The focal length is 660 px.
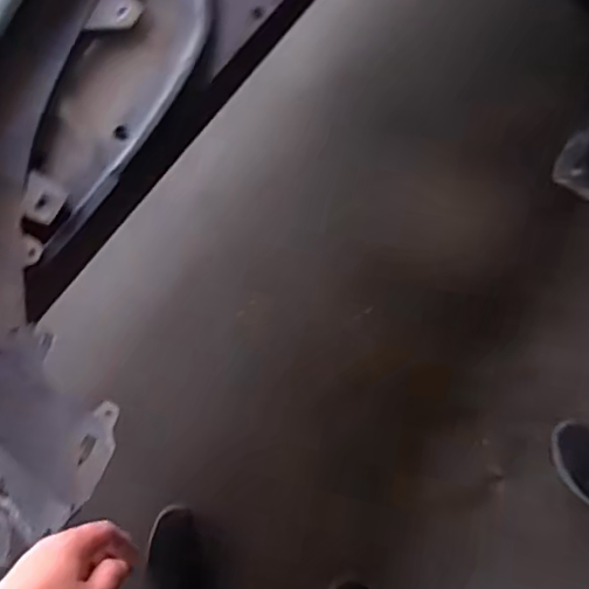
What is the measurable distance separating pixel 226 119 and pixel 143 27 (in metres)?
0.538

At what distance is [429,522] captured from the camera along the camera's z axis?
4.781ft

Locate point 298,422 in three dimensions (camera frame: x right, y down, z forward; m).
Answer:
(0.000, 0.284, 1.519)

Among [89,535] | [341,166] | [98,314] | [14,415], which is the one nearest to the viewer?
[89,535]

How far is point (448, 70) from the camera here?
158.0 cm

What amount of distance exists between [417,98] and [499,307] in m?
0.508

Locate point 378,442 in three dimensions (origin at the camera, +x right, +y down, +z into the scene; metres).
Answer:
(0.173, 0.322, 1.521)

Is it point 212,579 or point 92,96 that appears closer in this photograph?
point 92,96

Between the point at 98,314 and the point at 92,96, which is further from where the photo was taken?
the point at 98,314

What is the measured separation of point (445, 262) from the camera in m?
1.557

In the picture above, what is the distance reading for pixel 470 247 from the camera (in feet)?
5.094

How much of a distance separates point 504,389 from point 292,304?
18.67 inches

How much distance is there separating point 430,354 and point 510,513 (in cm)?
35.0

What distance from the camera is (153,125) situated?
0.934 metres

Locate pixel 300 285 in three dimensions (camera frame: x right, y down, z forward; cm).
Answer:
(0.6, -2.4, 154.0)

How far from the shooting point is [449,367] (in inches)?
60.39

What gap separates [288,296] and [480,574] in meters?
0.677

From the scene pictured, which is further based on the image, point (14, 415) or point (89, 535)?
point (14, 415)

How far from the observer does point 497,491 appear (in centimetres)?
143.6

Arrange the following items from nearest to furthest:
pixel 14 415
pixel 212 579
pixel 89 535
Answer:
pixel 89 535 < pixel 14 415 < pixel 212 579

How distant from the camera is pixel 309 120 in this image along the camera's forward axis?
1558 millimetres

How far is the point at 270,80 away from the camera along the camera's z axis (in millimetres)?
1545

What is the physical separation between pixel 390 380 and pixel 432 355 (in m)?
0.106
